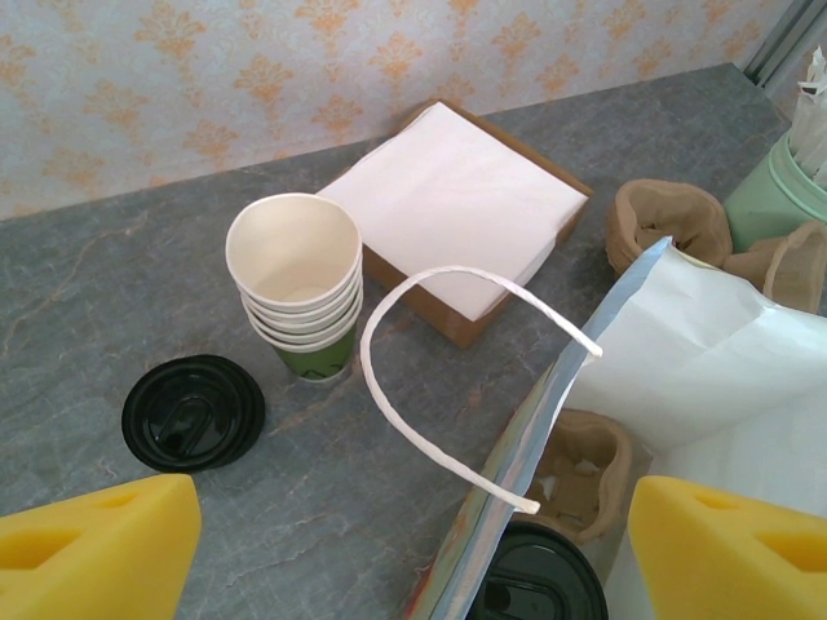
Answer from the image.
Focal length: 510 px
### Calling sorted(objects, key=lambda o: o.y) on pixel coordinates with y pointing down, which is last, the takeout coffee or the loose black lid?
The takeout coffee.

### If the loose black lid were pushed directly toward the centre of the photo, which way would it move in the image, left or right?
Right.

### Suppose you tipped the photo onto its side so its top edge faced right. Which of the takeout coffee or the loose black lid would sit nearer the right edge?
The loose black lid.

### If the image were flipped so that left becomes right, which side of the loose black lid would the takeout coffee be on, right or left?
Left.

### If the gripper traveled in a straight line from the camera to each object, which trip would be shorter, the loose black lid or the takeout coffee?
The takeout coffee.

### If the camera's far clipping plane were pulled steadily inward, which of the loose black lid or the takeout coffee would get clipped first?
The loose black lid.

